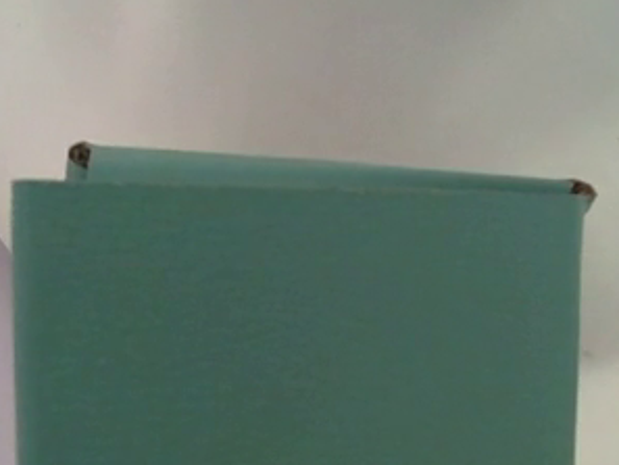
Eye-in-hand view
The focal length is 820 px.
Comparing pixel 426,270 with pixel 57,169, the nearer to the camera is pixel 426,270.
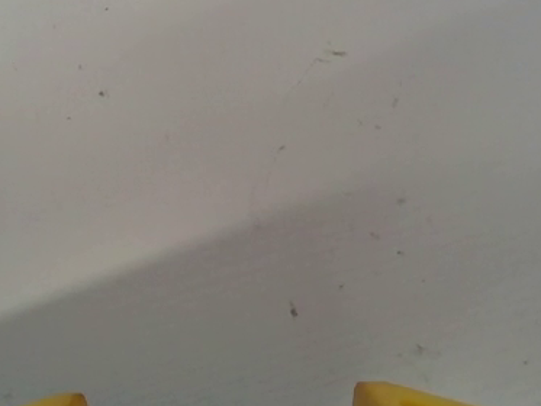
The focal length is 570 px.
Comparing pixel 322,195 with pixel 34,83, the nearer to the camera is pixel 322,195.
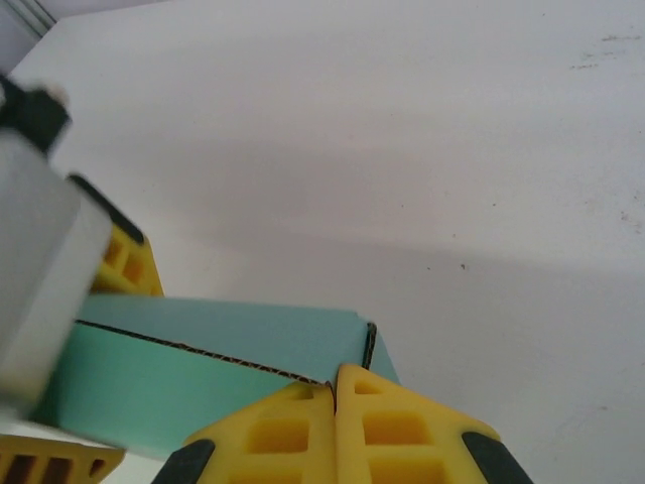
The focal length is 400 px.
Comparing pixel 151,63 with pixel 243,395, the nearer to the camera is pixel 243,395.
